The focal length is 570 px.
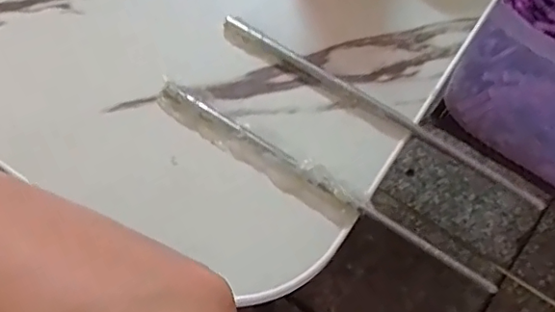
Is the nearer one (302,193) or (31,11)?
(302,193)

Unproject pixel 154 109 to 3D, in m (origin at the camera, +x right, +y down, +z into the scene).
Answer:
(-0.062, -0.024, 0.289)

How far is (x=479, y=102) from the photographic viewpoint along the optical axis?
68.8 cm

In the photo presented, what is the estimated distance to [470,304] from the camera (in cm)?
97.9

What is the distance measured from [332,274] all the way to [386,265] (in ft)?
0.314

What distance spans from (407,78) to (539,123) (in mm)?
443

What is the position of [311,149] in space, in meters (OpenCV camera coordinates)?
(0.017, -0.003, 0.281)

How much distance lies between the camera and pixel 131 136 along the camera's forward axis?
28.5cm

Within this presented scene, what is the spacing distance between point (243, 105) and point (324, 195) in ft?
0.208

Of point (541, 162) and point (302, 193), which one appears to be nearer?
point (302, 193)

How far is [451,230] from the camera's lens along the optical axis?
1.022 metres

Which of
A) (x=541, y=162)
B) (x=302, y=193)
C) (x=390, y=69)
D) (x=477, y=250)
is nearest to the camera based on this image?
(x=302, y=193)

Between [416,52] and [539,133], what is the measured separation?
434 mm

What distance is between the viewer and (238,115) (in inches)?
11.32

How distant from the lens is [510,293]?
38.17 inches

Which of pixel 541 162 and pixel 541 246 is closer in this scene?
pixel 541 162

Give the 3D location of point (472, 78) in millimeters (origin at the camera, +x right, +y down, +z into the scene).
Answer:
(238, -95, 695)

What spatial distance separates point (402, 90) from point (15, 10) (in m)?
0.214

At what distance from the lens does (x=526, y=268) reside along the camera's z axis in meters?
0.995

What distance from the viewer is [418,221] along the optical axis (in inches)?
39.43

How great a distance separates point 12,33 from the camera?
1.017ft

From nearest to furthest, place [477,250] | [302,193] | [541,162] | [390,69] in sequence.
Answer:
1. [302,193]
2. [390,69]
3. [541,162]
4. [477,250]

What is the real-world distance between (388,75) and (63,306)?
205mm
